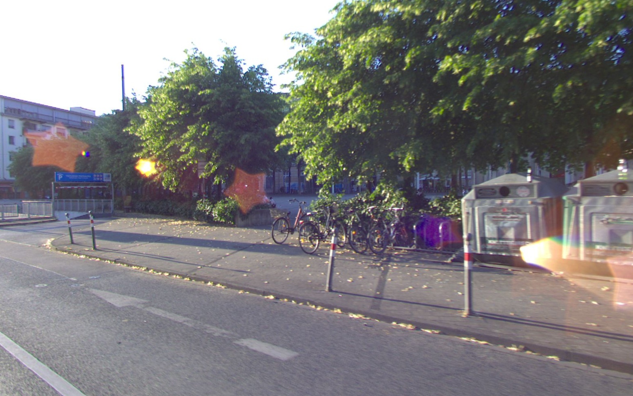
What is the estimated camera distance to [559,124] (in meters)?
8.31

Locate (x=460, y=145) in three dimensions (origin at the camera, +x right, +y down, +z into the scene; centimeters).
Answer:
(313, -112, 911)

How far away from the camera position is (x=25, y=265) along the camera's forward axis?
8586 millimetres

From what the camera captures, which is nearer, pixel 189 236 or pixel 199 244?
pixel 199 244

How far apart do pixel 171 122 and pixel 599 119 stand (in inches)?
594

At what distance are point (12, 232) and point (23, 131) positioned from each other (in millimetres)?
66302

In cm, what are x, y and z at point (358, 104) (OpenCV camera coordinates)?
(107, -234, 1052)

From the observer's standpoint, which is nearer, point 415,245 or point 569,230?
point 569,230

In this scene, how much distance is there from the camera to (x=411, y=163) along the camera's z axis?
32.7 feet

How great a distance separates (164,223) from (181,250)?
858 centimetres

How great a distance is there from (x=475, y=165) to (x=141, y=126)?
1813 cm

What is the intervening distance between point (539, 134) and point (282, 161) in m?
10.2

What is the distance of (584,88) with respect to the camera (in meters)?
7.94

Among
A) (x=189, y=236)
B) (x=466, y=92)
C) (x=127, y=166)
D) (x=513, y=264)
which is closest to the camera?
(x=513, y=264)

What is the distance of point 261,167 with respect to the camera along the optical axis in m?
16.6

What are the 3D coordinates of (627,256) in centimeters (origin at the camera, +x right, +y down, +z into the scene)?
(444, 82, 616)

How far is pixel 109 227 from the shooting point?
17.2 metres

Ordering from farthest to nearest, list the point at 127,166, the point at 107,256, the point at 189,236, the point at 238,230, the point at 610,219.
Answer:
the point at 127,166 → the point at 238,230 → the point at 189,236 → the point at 107,256 → the point at 610,219

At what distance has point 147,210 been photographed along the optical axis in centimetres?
2602

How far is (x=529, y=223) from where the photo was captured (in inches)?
274

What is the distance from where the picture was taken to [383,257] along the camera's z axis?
8613 millimetres

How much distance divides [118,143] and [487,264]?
87.9 feet

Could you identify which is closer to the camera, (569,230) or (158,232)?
(569,230)
